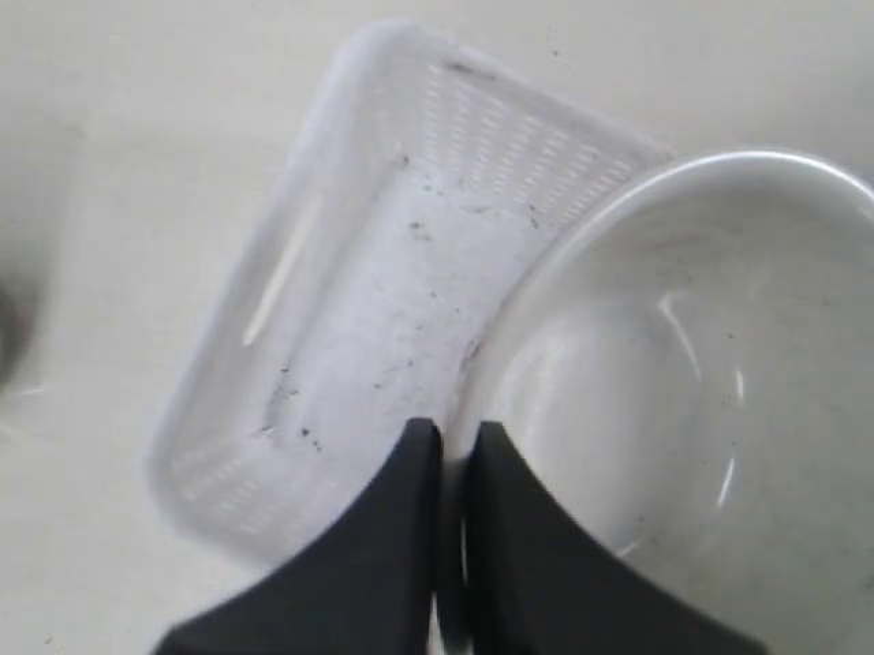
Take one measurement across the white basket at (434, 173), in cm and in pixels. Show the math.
Actual size ~ 21.7 cm
Opposite edges: (268, 563), (517, 78)
Size in the image = sqrt((517 - 268)**2 + (563 - 78)**2) = 545 px
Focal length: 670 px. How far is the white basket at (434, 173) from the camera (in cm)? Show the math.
Distance from the camera = focal length * actual size / size in the image = 670 * 21.7 / 545 = 26.7 cm
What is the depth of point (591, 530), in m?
0.167
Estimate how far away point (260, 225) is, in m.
0.268
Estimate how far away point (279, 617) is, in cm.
6.0
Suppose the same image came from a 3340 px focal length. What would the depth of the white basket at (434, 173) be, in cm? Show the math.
Distance from the camera = focal length * actual size / size in the image = 3340 * 21.7 / 545 = 133.0 cm
